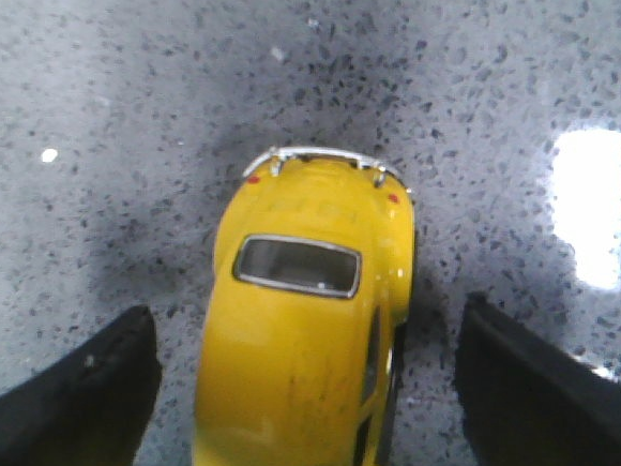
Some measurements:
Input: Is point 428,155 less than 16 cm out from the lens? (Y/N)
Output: Y
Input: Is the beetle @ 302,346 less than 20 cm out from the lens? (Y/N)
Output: Y
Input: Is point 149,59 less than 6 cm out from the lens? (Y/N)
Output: N
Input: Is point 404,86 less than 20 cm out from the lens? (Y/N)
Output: Y
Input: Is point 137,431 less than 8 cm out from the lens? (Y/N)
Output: N
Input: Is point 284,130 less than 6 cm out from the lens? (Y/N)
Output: N
